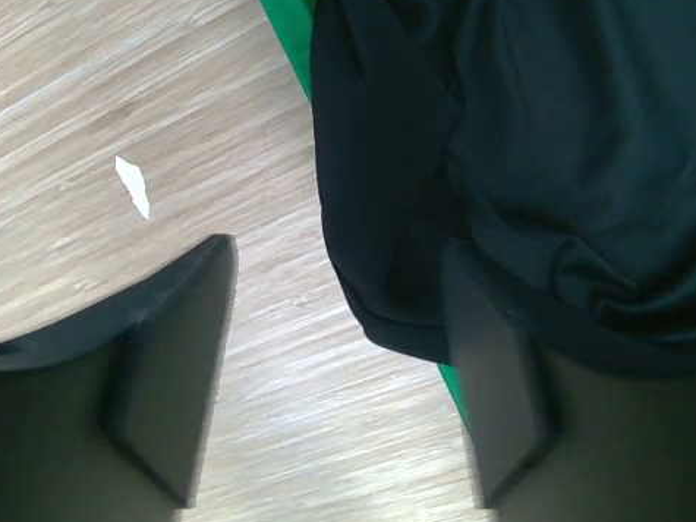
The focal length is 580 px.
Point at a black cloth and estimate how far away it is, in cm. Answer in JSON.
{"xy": [563, 50], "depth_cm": 20.4}
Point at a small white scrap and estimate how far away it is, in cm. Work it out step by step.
Pixel: (129, 175)
Endpoints: (121, 156), (149, 210)
Size in pixels = sqrt((149 - 121)^2 + (210 - 156)^2) = 61 px
Actual size: about 2.6 cm
Distance = focal length * actual size / size in pixels = 580 * 2.6 / 61 = 24.7 cm
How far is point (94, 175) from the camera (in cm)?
25.6
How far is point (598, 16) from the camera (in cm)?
19.9
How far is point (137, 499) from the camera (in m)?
0.083
